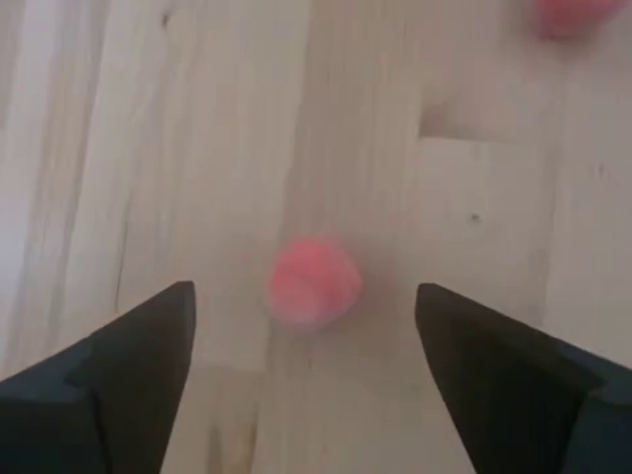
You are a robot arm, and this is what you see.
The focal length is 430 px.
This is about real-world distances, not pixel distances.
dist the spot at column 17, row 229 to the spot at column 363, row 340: 156 millimeters
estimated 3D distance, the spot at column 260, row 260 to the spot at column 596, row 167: 119 millimeters
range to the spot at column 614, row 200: 151 millimeters
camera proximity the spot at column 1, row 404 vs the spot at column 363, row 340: The spot at column 1, row 404
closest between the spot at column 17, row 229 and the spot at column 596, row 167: The spot at column 596, row 167
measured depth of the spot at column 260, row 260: 164 millimeters
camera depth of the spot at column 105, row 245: 172 millimeters
